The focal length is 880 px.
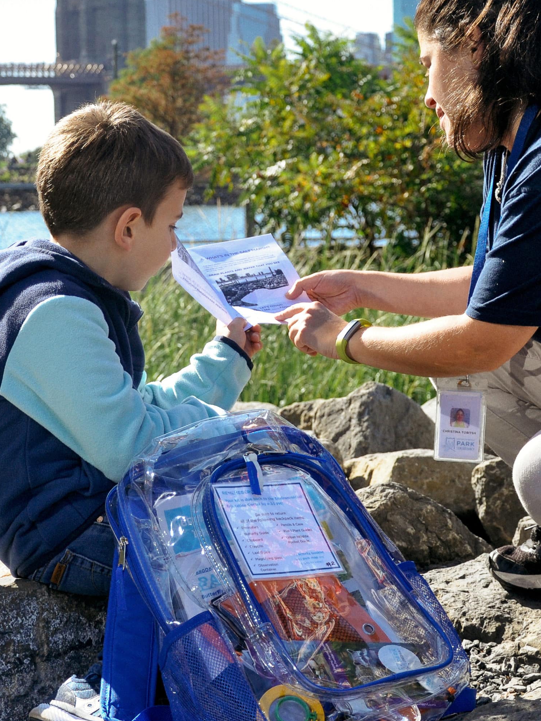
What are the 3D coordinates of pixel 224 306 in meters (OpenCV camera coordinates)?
(-0.12, -0.14, 2.24)

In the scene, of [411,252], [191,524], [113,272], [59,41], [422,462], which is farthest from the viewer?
[59,41]

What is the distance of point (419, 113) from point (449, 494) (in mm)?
4324

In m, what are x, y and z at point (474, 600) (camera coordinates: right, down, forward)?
(0.49, 0.57, 2.11)

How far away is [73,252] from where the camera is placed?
2021 millimetres

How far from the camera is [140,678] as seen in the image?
1.61 m

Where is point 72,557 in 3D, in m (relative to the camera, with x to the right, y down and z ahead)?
(-0.41, 0.41, 1.84)

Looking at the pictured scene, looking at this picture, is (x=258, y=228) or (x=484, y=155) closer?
(x=484, y=155)

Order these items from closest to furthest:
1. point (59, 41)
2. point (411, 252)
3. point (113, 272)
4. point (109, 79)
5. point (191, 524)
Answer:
point (191, 524), point (113, 272), point (411, 252), point (109, 79), point (59, 41)

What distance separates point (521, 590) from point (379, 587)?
57 centimetres

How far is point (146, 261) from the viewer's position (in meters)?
2.05

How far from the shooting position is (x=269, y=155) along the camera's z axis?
7359 millimetres

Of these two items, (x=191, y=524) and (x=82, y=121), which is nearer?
(x=191, y=524)

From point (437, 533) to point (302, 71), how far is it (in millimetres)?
5616

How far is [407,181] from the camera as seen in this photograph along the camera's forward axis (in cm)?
656

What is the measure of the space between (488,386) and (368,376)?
91.4 inches

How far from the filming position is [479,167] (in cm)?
646

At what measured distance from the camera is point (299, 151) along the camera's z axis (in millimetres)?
7189

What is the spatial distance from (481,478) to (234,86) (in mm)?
7397

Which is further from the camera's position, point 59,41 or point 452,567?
point 59,41

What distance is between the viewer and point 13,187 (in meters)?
10.2

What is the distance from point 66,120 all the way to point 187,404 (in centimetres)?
73

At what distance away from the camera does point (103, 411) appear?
5.78 feet
